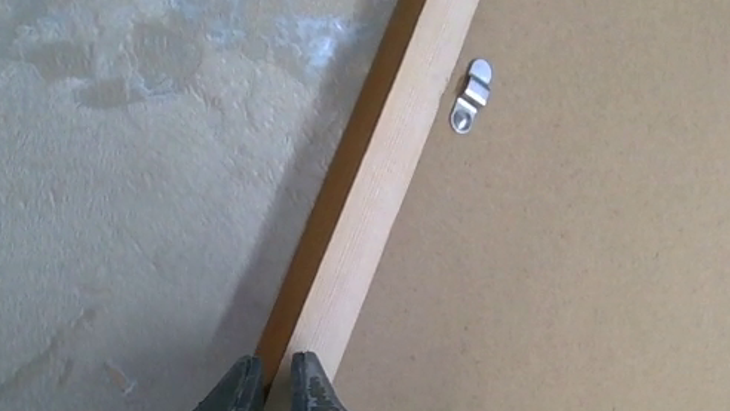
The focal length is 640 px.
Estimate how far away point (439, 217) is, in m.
0.18
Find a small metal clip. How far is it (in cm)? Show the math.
Position in the image: (471, 100)
Endpoints: (458, 133), (488, 61)
Span in pixels = sqrt((488 - 458)^2 + (133 - 61)^2) = 78 px
Real span: about 2.4 cm
Distance from the camera = focal length * real span / span in pixels = 640 * 2.4 / 78 = 19.7 cm
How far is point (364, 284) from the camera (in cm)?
17.6
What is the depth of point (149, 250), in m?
0.16
